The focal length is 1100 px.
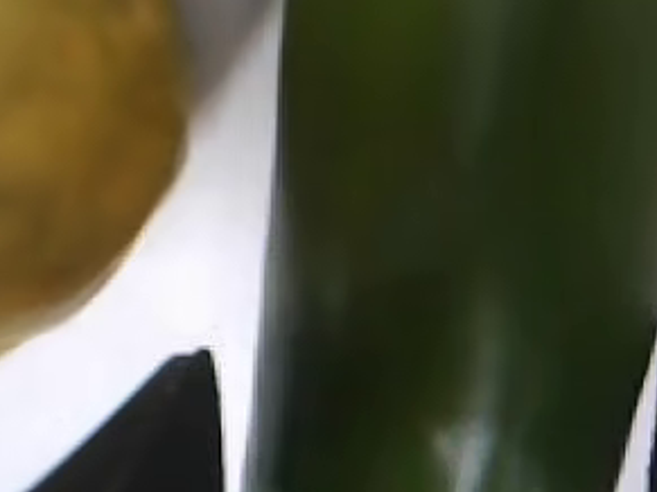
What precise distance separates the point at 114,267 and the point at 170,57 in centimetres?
2.3

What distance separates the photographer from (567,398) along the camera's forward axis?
0.11 meters

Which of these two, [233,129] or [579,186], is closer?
[579,186]

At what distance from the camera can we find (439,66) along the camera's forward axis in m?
0.10

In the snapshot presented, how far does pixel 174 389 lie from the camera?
10.7 centimetres

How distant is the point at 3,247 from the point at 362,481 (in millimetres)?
42

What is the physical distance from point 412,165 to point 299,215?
16 mm

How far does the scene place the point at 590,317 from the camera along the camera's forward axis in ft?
0.36

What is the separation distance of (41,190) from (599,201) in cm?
5.3

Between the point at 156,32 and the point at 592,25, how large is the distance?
47 mm

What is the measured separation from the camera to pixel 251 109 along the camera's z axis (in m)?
0.15

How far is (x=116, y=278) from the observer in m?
0.16

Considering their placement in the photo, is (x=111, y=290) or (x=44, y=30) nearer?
(x=44, y=30)

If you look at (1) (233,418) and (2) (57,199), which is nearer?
(2) (57,199)

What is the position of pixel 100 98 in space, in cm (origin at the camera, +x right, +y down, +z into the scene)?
(-2.2, -1.4, 11.0)

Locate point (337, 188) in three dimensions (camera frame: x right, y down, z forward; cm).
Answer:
(0.1, -0.6, 10.9)

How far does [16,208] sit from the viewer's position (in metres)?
0.10

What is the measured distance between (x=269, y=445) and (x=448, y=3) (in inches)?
2.07

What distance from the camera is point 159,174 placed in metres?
0.12

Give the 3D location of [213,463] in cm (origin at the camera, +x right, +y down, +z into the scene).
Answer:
(-1.2, 2.2, 11.7)

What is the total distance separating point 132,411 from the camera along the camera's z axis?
104 mm
